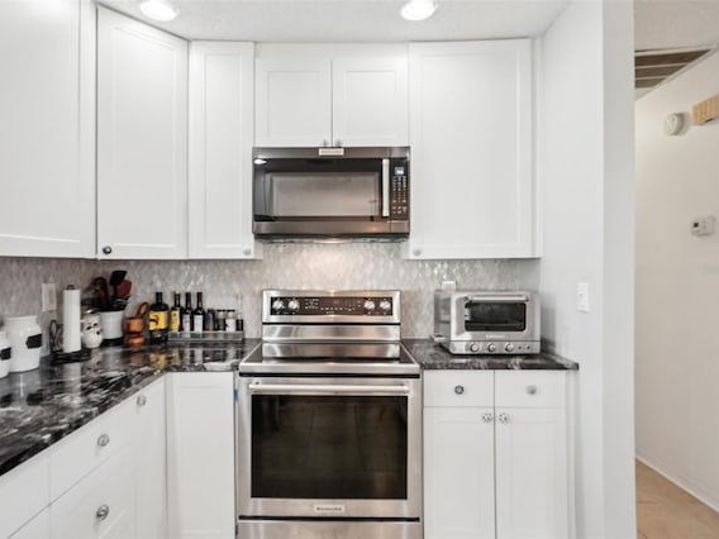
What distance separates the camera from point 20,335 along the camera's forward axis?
1.49 m

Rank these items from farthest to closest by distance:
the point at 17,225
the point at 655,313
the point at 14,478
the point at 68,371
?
1. the point at 655,313
2. the point at 68,371
3. the point at 17,225
4. the point at 14,478

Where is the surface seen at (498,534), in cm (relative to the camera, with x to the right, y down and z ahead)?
(58, 112, 172)

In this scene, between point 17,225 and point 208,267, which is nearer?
point 17,225

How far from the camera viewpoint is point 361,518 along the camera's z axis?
1714mm

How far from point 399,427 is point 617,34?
176 centimetres

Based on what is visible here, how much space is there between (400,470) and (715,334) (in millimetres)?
1952

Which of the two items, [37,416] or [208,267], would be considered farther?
[208,267]

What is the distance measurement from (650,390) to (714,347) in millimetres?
617

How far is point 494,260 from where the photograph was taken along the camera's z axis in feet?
7.66

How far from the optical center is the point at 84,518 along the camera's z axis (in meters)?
1.12

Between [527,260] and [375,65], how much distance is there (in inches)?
51.8

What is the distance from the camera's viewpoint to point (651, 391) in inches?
110

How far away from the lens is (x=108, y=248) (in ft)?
5.68

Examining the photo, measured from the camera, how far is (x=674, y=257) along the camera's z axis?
8.42 ft

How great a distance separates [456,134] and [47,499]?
208cm

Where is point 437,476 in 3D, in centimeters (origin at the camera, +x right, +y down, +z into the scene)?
(33, 88, 172)

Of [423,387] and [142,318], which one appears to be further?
[142,318]

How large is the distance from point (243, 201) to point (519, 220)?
1397 millimetres

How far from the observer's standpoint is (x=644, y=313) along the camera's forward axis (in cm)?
282

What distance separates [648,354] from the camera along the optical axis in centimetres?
281

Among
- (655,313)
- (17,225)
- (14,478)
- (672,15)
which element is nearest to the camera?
(14,478)

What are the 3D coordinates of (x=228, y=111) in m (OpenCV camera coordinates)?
(-0.66, -0.80, 2.00)
